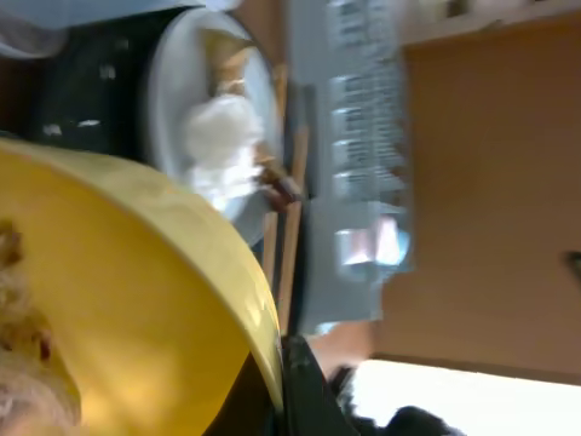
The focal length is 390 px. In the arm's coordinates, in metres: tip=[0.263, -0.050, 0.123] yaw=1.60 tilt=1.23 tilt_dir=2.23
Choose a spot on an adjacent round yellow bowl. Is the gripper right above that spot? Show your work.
Adjacent round yellow bowl: at (147, 285)
Where the gripper would land: (22, 329)
Error right in the picture ≈ 0.014 m
Error up in the picture ≈ 0.016 m
Picture right, in the arm's axes = (cos(yaw), sin(yaw)) = (cos(1.60), sin(1.60)) = (-0.029, 1.000)
Picture up, in the arm's axes = (-sin(yaw), cos(yaw)) = (-1.000, -0.029)
Move = error right × picture right + error up × picture up = 0.014 × (-0.029, 1.000) + 0.016 × (-1.000, -0.029) = (-0.016, 0.014) m
Goal = tip + move = (0.263, -0.050) + (-0.016, 0.014) = (0.247, -0.036) m
Length of the move = √((-0.016)² + 0.014²) = 0.021 m
Lined up (within 0.02 m)? 0.021 ≥ 0.02, so no
